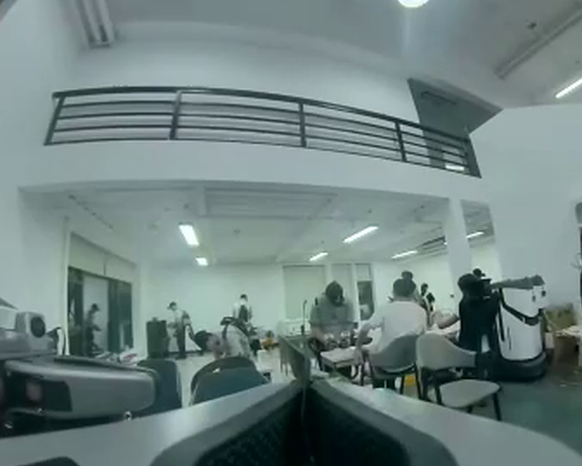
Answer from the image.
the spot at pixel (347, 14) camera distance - 3.7 metres.
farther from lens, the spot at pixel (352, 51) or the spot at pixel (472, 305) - The spot at pixel (352, 51).
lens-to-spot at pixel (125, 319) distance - 5.6 metres.
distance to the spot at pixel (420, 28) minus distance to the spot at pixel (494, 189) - 0.6 metres.
